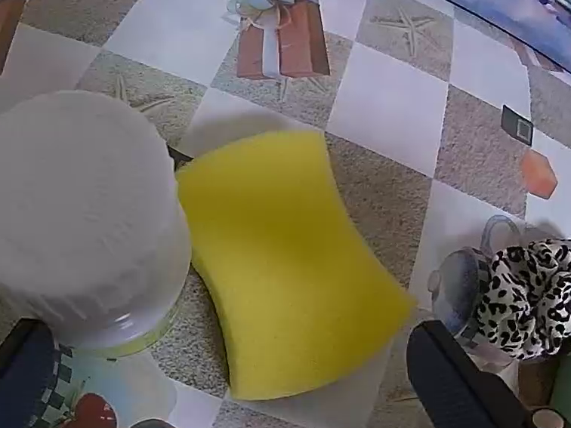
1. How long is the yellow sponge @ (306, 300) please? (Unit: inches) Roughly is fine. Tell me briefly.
Taking its longest dimension, the yellow sponge @ (306, 300) measures about 4 inches.
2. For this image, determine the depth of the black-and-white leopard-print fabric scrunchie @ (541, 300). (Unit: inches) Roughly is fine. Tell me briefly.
The camera sees the black-and-white leopard-print fabric scrunchie @ (541, 300) at a depth of 7 inches.
